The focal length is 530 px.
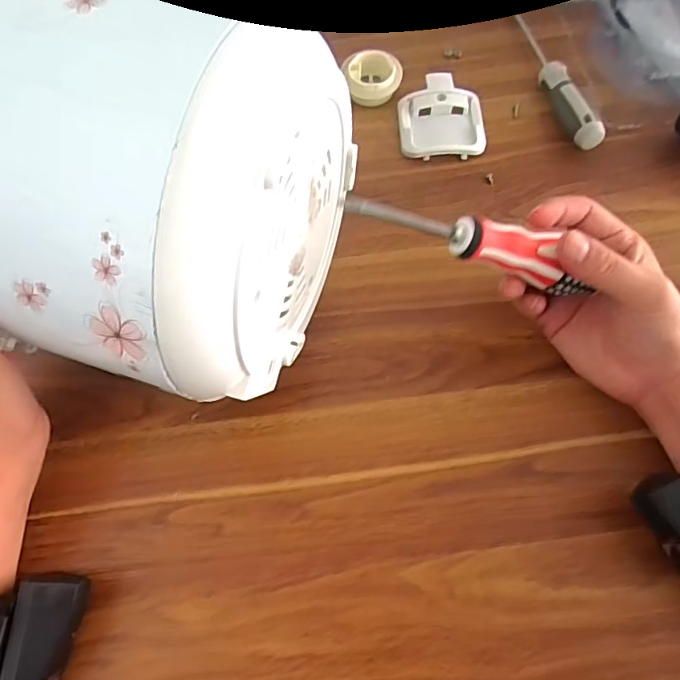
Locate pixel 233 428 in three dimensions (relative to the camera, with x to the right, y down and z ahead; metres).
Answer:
(-0.073, 0.061, 0.366)

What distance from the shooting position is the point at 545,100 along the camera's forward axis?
1.575 ft

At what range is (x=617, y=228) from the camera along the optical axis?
335 mm

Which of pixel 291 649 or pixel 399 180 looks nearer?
pixel 291 649

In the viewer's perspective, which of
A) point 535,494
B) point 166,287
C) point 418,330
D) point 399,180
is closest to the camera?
point 166,287

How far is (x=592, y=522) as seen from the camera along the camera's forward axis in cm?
33.5

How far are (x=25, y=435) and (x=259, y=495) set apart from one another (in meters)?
0.142

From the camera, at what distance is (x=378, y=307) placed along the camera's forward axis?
398 millimetres

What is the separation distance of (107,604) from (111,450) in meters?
0.096

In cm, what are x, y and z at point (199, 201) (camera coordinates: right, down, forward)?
(-5.4, -5.3, 20.4)

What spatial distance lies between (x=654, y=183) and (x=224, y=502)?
17.10 inches

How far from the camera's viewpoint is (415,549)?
0.332 m

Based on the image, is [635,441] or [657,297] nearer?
[657,297]

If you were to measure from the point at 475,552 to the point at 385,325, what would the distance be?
0.539 feet

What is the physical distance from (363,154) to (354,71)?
78mm

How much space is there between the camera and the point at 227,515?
1.129 ft

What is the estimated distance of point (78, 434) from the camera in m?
0.367

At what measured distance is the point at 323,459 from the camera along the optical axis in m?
0.356

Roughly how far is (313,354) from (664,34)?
448mm

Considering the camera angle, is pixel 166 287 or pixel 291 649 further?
pixel 291 649

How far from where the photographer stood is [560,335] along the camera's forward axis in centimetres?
36.7

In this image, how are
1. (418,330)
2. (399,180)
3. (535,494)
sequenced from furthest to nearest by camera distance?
(399,180)
(418,330)
(535,494)

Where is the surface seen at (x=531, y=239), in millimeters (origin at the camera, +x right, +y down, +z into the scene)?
(109, -57, 302)
